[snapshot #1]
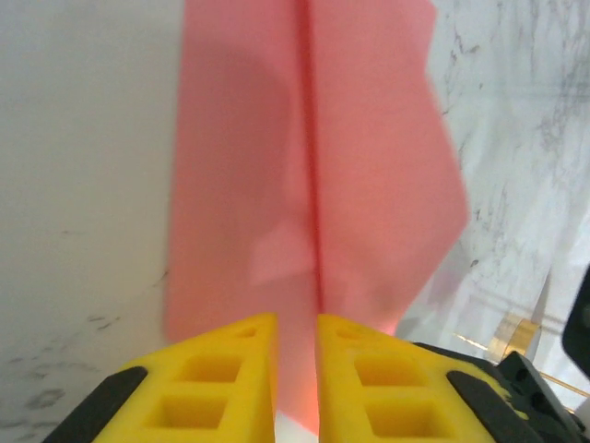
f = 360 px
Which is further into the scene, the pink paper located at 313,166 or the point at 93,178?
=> The pink paper located at 313,166
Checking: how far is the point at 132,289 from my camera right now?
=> 7.7 cm
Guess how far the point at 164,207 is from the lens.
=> 7.8 cm
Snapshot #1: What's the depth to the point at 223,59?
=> 7.9 cm
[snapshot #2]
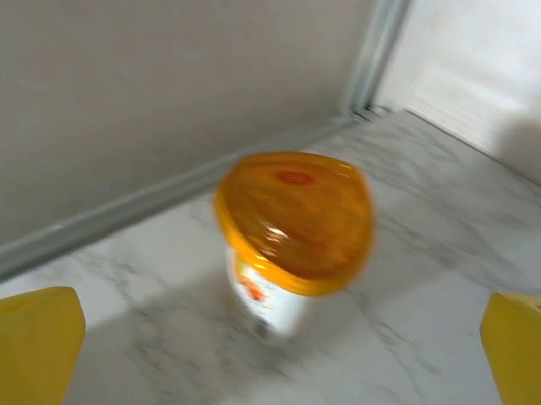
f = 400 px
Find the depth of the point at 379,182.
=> 43.7 cm
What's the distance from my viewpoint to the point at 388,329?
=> 29.9 cm
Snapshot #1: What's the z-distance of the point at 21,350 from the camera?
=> 6.5 cm
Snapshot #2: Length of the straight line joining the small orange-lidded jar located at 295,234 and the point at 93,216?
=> 22.2 cm
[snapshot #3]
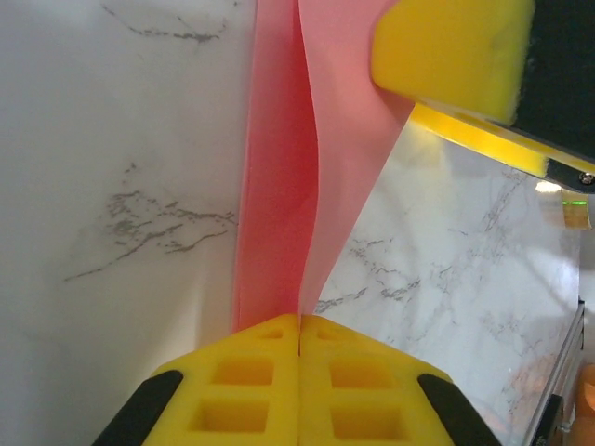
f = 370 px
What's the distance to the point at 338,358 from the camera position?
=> 7.0 cm
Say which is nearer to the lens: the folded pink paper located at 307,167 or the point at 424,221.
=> The folded pink paper located at 307,167
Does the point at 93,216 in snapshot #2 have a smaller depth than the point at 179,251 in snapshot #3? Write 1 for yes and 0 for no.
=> 0
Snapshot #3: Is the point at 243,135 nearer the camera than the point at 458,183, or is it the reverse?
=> The point at 243,135
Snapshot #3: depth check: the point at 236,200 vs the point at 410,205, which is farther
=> The point at 410,205
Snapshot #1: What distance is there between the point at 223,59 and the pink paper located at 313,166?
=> 4.2 cm
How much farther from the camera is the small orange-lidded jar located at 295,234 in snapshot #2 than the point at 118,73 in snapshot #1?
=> 15.0 cm
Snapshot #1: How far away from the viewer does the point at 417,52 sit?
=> 13.0 cm
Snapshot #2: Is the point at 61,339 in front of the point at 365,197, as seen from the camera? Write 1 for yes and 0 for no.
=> 1
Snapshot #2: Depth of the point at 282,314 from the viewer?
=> 23.8 cm
